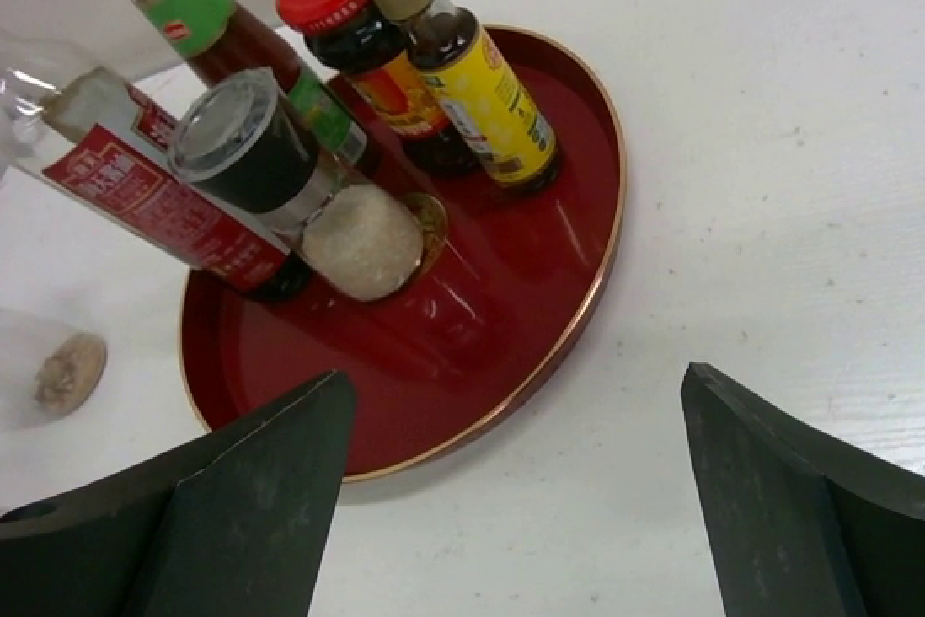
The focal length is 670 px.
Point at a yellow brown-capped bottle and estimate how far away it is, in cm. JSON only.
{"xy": [455, 54], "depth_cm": 29.6}
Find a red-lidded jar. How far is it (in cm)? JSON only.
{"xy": [324, 2], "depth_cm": 30.0}
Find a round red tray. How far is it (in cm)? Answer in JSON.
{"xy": [443, 356], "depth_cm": 35.3}
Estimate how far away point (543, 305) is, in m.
0.34
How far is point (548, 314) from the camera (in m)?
0.34
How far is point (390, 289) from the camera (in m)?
0.38
